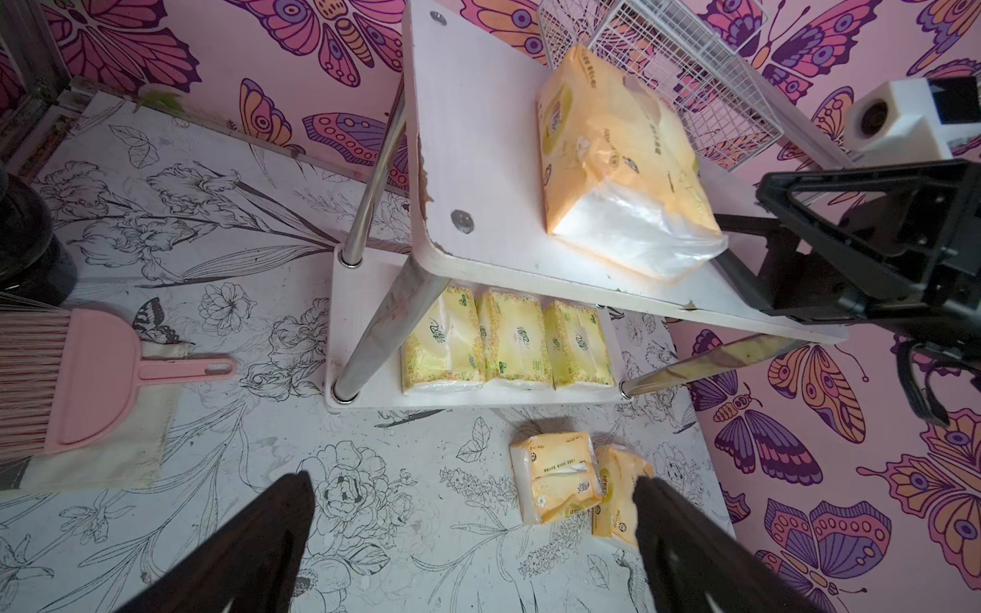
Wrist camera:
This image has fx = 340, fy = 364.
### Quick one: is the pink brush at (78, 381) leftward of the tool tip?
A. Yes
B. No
A.

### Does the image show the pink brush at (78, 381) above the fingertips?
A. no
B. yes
B.

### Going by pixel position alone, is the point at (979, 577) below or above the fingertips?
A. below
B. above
A.

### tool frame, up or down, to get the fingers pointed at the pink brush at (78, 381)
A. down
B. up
A.

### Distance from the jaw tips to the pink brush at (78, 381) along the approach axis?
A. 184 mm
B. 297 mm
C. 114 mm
A.

